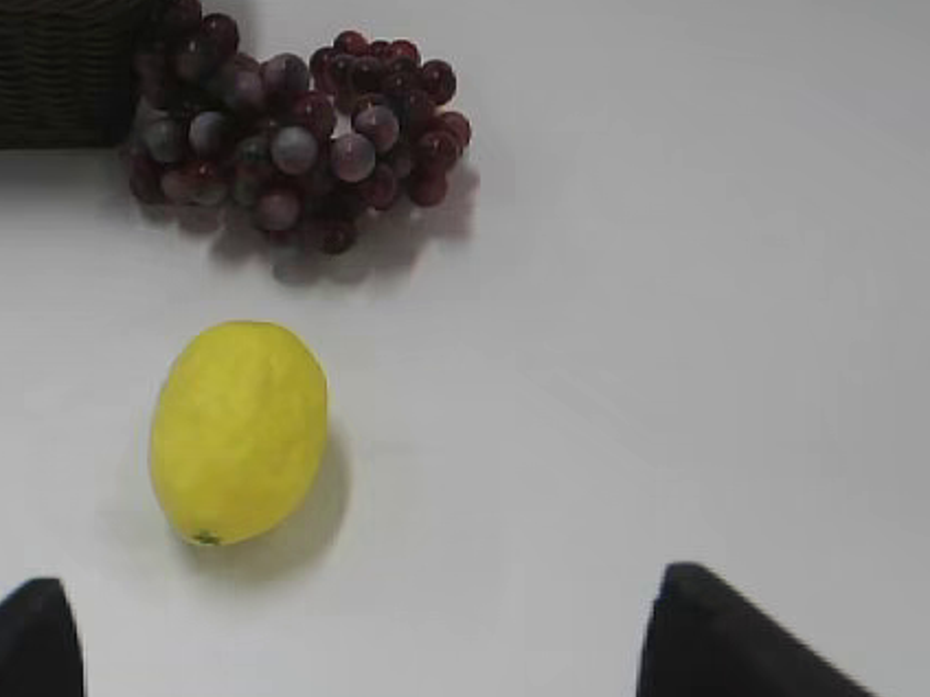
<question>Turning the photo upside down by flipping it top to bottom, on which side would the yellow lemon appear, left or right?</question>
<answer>Left</answer>
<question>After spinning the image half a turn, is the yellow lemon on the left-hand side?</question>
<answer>No</answer>
